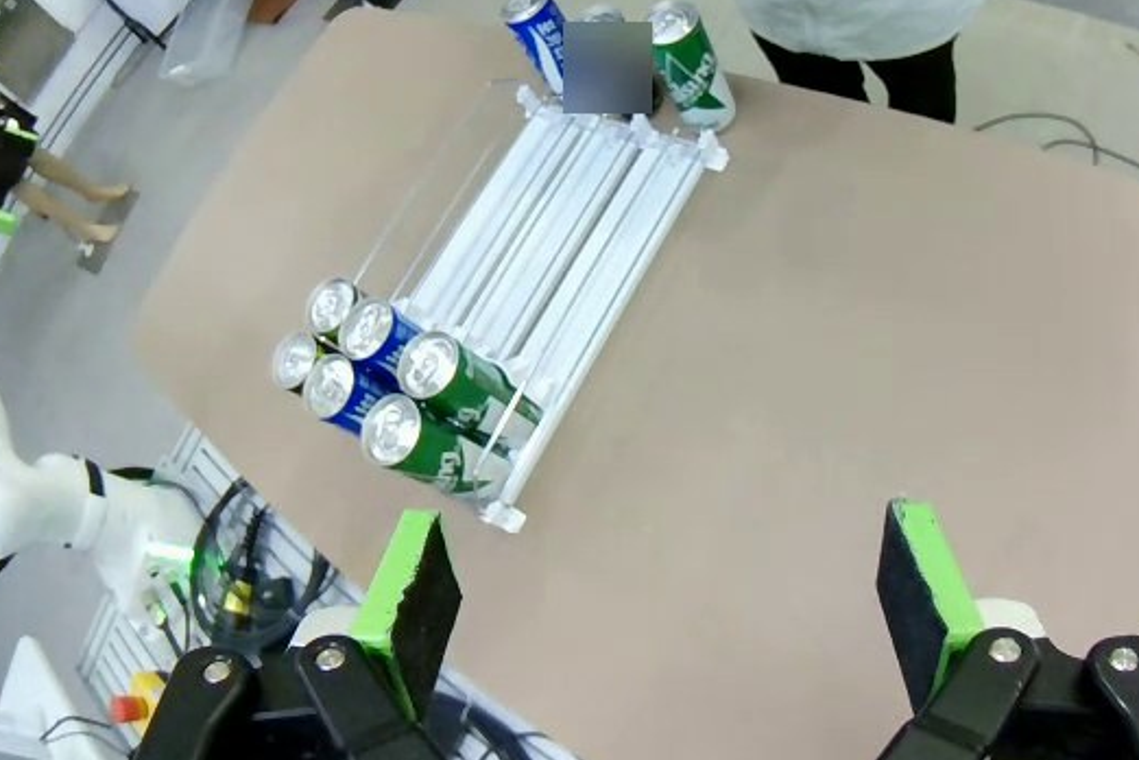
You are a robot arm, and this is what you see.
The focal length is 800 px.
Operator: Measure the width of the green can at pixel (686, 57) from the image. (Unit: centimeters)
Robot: 5.2 centimeters
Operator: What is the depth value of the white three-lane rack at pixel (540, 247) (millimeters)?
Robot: 728 millimeters
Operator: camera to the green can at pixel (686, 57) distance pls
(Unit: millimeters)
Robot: 646 millimeters
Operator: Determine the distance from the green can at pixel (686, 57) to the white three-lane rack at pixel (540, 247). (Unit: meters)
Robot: 0.222 meters
